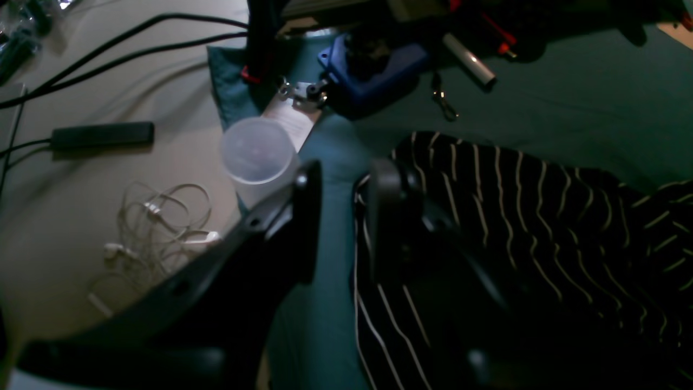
Camera distance of point (86, 296)?
=> It's about 32 cm away.
Depth of point (268, 371) from the viewer?
=> I'd say 30 cm.
Compare the depth of point (625, 219) and point (614, 296). Which is farther?
=> Point (625, 219) is more distant.
Under 60 cm from the camera, point (167, 253)?
=> Yes.
Point (198, 190) is how far from the camera?
=> 36 cm.
From the camera's point of view, is point (145, 209) more than 20 cm away?
=> Yes.
